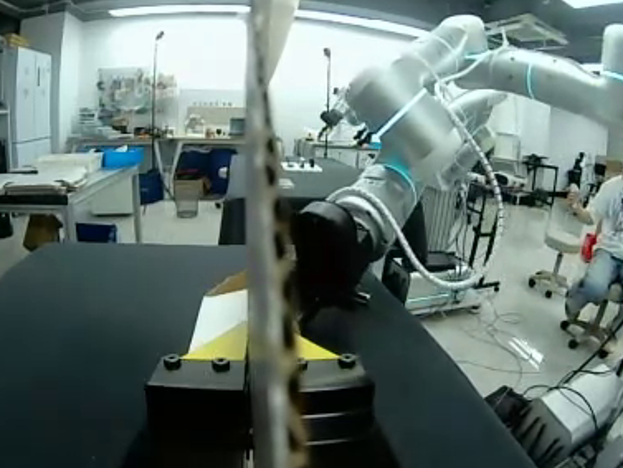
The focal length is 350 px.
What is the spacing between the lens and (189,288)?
52.9 centimetres

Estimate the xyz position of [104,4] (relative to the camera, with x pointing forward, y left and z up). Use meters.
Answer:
(3.123, 2.537, 2.921)

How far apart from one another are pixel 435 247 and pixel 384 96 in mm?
1723

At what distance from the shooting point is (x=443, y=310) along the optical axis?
6.028ft

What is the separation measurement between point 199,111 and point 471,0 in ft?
15.07

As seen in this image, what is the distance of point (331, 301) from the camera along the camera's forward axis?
15.71 inches

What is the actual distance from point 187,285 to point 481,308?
1980 millimetres

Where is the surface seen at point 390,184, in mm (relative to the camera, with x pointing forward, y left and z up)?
(484, -114, 68)

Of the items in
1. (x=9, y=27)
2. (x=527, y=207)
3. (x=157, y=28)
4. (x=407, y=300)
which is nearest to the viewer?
(x=407, y=300)

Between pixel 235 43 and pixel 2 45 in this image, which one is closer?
pixel 2 45

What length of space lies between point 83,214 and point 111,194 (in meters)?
0.39

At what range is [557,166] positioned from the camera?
4.54 meters

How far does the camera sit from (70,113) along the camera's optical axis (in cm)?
354.1

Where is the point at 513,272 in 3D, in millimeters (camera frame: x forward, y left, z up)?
(2506, -1662, -338)

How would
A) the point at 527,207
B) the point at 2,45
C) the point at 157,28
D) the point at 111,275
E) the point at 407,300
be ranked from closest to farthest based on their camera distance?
the point at 111,275 < the point at 407,300 < the point at 2,45 < the point at 157,28 < the point at 527,207

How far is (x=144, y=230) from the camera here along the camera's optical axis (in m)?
2.94

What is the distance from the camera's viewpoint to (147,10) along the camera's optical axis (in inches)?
137.06

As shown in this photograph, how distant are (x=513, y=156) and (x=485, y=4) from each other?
2468 millimetres

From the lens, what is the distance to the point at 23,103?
2523 mm

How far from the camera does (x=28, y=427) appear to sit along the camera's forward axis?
209 mm

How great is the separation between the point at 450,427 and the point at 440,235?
5.960 feet

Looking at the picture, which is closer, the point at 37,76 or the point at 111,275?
the point at 111,275

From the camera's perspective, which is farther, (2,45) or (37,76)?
(37,76)
